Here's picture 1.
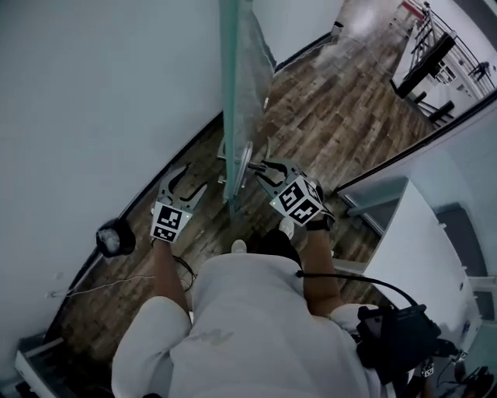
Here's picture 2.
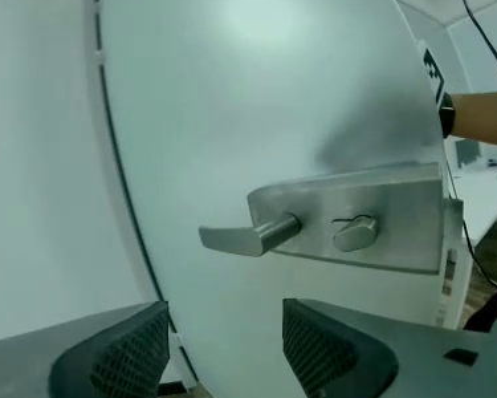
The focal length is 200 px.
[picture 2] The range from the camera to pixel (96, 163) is 707mm.
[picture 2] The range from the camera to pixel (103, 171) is 724mm.
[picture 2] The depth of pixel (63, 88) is 621mm.
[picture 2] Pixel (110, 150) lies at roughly 735mm from the camera.
